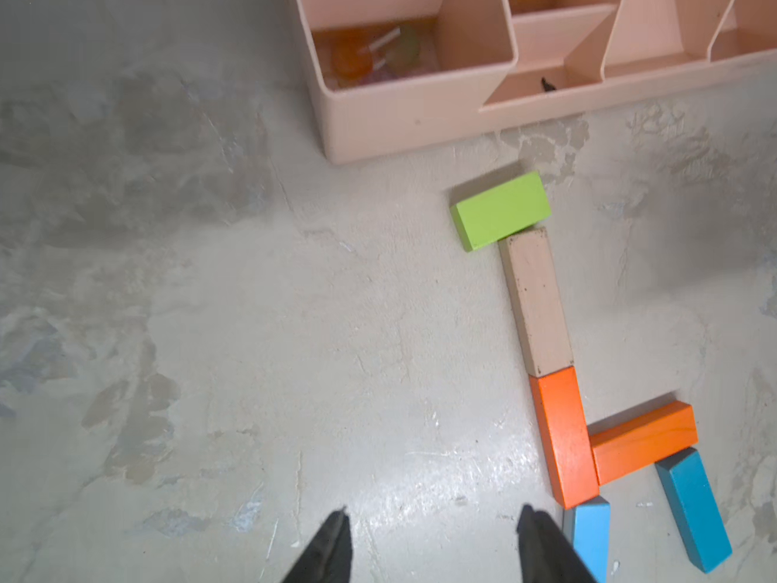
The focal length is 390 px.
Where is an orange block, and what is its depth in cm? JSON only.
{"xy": [568, 452], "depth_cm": 27.1}
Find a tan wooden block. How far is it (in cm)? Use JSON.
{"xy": [525, 249], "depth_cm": 25.6}
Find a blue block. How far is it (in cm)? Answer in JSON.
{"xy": [681, 471], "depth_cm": 29.7}
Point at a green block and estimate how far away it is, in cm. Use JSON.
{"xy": [514, 205], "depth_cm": 25.2}
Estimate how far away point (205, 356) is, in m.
0.222
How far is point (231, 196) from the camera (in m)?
0.221
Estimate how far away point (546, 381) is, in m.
0.263
